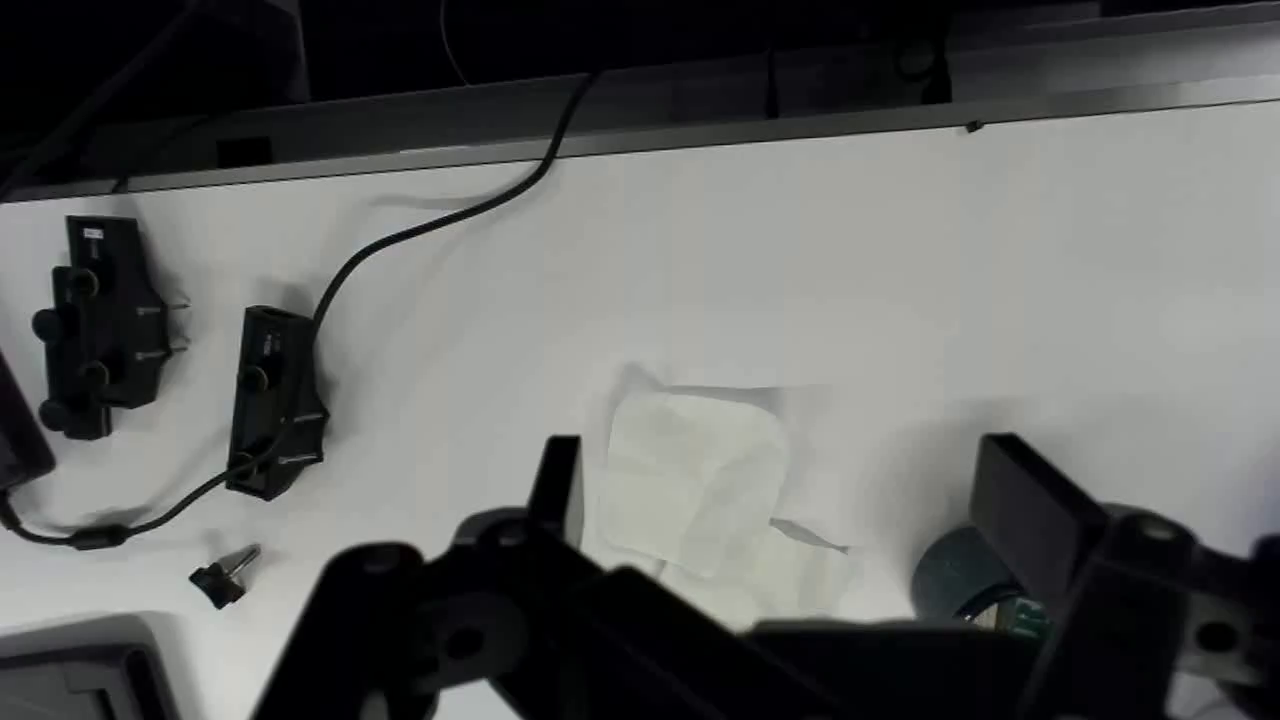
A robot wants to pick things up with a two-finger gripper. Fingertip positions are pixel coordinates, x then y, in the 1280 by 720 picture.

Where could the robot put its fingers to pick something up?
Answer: [[203, 549], [245, 610]]

